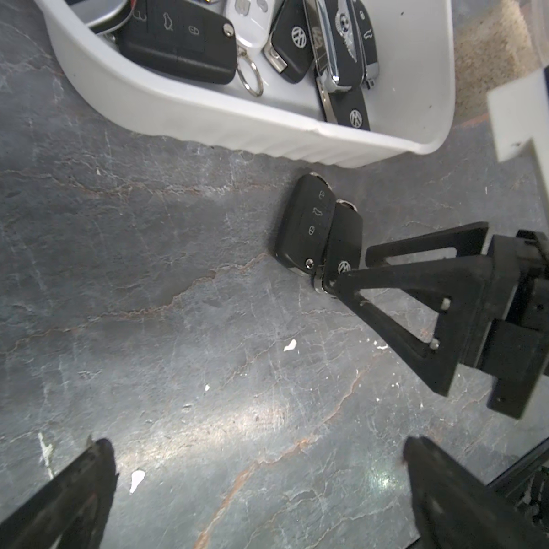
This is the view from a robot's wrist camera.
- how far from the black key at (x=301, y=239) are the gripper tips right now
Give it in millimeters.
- approx 134 millimetres
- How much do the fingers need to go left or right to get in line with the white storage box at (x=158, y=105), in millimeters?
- Roughly 40 millimetres to the left for the white storage box at (x=158, y=105).
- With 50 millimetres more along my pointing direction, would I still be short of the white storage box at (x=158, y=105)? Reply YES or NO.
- YES.
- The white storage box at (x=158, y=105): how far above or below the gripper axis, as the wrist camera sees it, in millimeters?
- 90 millimetres up.
